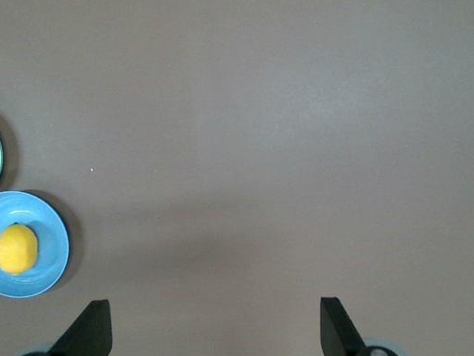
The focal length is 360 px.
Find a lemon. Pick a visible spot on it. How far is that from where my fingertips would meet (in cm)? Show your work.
Where the fingertips would meet: at (215, 304), depth ~ 16.4 cm
Lemon: at (17, 240), depth ~ 60.2 cm
Ahead = object depth - fingertip depth = 60.2 - 16.4 = 43.8 cm
Right of the fingertips ~ -36.8 cm
Down from the fingertips ~ 5.2 cm
Straight-line distance = sqrt(ahead**2 + right**2 + down**2) = sqrt(43.8**2 + (-36.8)**2 + 5.2**2) = 57.4 cm
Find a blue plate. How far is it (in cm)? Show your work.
Position in the image: (3, 210)
Opposite edges: (15, 191), (15, 297)
Span in the image = 297 - 191 = 106 px
Real span ~ 19.5 cm
Distance from the camera = focal length * real span / span in the image = 360 * 19.5 / 106 = 66.2 cm
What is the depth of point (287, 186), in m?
0.627
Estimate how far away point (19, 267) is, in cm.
60.9
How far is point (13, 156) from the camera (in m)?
0.645
